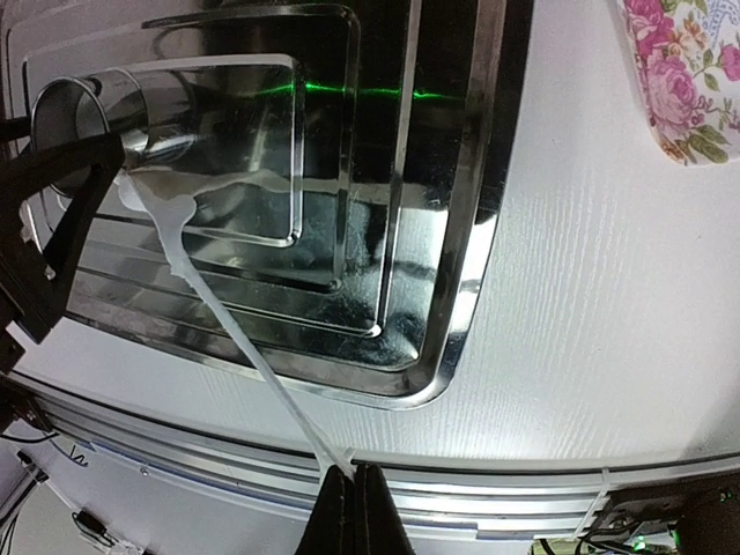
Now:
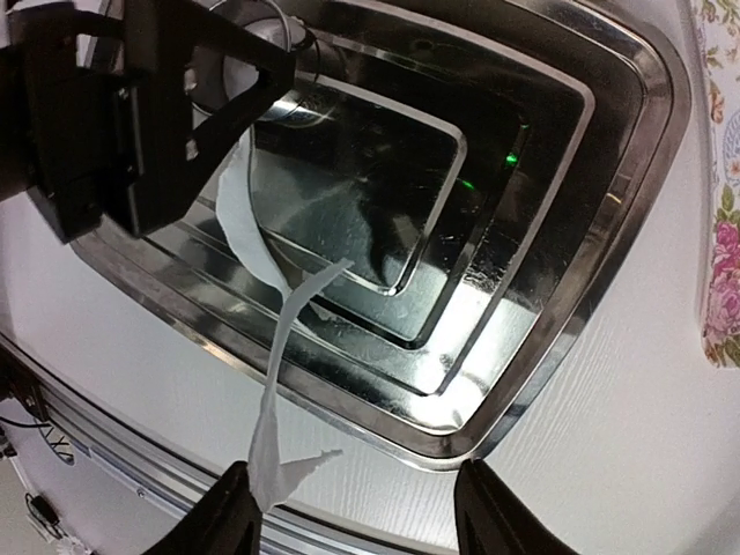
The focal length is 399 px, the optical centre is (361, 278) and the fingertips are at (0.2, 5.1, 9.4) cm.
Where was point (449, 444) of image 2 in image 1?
[407, 380]
